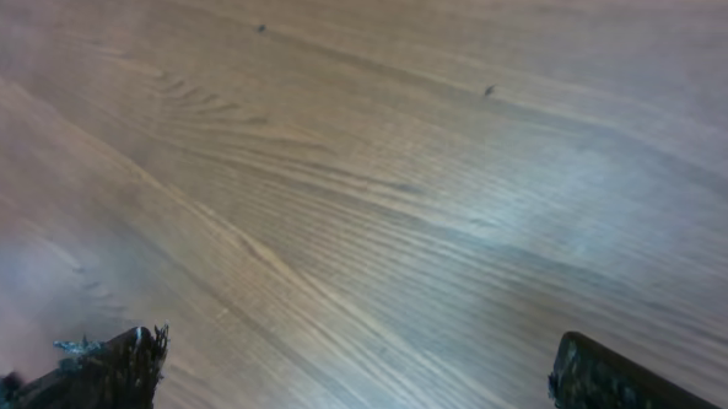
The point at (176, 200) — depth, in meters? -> The point at (176, 200) appears at a camera distance of 0.471 m.
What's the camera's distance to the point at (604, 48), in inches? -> Along the camera's viewing axis, the point at (604, 48) is 11.8 in out.
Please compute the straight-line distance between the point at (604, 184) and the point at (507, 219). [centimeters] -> Going straight from the point at (604, 184) to the point at (507, 219) covers 7.3 cm.
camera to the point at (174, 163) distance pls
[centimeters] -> From the viewpoint of this photo, the point at (174, 163) is 47.8 cm away.
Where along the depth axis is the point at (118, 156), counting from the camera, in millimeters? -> The point at (118, 156) appears at a camera distance of 524 mm.
